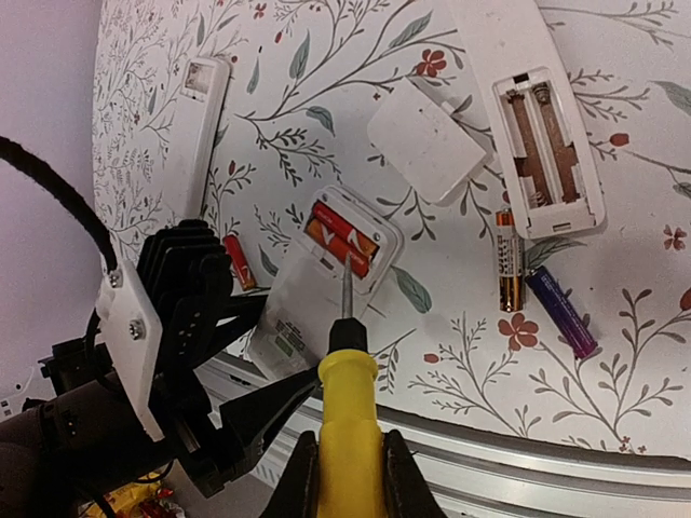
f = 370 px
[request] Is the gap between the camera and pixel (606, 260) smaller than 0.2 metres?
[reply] yes
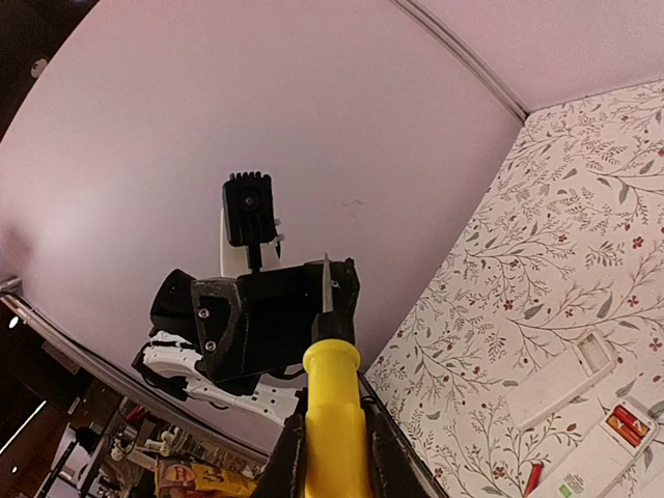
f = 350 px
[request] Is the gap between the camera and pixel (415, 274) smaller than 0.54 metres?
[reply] no
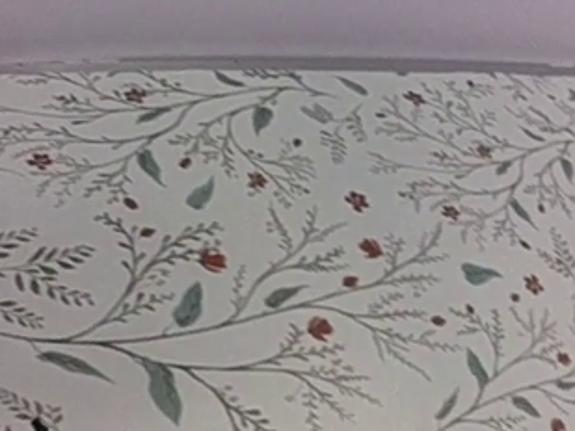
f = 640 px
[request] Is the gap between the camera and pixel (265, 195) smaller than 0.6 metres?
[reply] yes
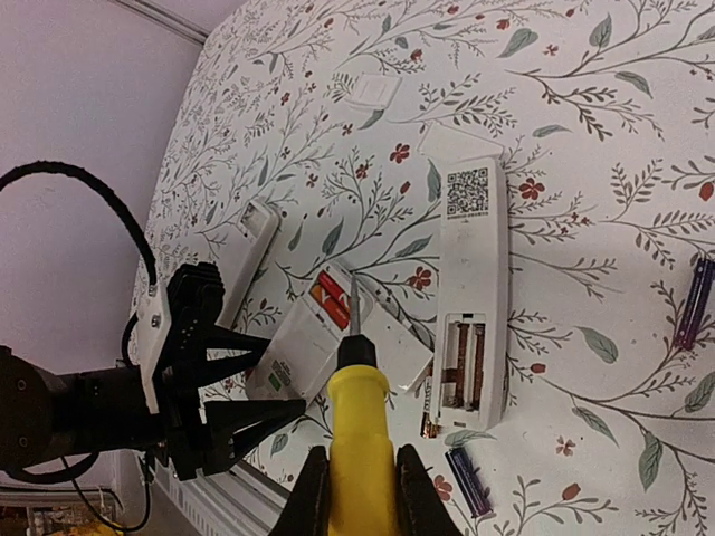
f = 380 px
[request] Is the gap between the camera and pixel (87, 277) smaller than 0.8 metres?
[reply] yes
